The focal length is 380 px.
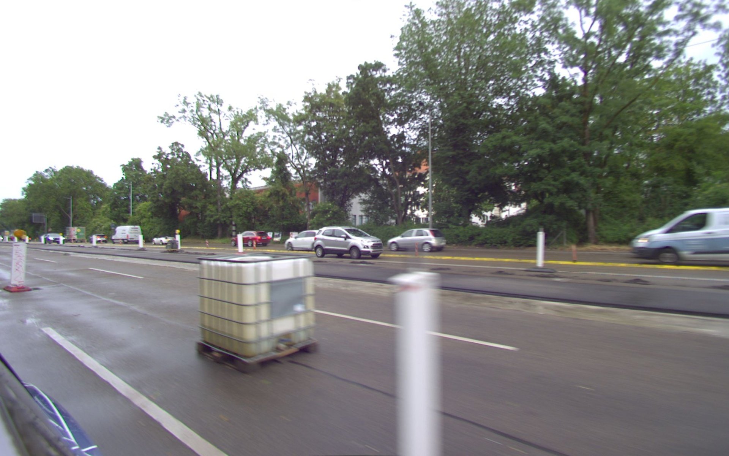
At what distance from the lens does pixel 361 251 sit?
19.2m

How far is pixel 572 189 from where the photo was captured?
21008 mm

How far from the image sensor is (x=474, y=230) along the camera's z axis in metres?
24.6

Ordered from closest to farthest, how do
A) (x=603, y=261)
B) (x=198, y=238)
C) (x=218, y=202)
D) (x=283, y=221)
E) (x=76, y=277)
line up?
(x=76, y=277) → (x=603, y=261) → (x=283, y=221) → (x=218, y=202) → (x=198, y=238)

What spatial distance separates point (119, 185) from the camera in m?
66.5

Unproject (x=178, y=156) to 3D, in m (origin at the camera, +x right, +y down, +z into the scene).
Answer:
(-23.75, -8.96, 49.85)

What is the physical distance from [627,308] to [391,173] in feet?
77.4

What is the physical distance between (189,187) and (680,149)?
48.3 meters

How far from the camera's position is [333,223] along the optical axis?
33.1m

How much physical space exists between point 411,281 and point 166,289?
683cm

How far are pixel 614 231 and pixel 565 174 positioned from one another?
4821mm

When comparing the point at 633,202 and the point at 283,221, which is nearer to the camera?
the point at 633,202

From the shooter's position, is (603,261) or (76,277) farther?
(603,261)

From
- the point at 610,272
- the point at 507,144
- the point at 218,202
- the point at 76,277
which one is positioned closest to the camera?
the point at 610,272

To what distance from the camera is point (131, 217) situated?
63651 millimetres

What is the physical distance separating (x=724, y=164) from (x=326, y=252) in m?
24.4

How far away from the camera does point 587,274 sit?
37.8 ft

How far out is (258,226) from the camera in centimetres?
4623

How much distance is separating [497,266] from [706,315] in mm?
8016

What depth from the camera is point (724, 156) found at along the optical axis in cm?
2233

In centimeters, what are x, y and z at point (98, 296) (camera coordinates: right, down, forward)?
(-651, 169, 946)

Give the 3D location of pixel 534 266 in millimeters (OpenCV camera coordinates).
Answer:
(6692, 1467, 14409)

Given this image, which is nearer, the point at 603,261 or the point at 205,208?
the point at 603,261
